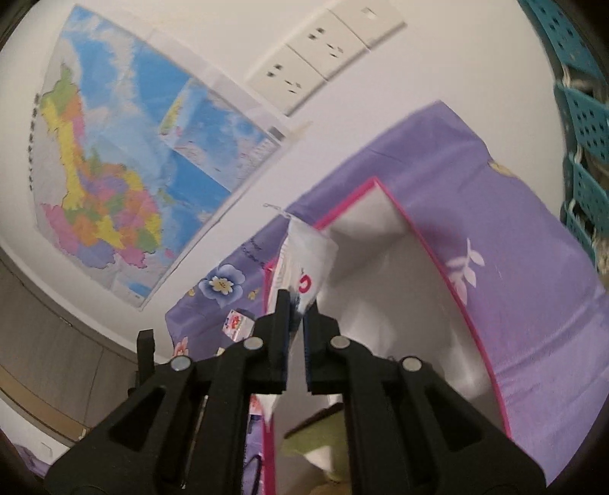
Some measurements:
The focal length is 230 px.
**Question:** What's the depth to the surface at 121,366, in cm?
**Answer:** 107.3 cm.

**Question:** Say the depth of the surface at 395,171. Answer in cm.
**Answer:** 34.5 cm.

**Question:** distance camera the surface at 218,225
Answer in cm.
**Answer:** 48.5 cm.

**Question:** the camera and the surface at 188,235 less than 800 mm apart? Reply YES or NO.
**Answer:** YES.

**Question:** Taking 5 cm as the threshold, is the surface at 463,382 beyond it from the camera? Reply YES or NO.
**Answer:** YES.

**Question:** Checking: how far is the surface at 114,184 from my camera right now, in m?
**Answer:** 0.408 m.

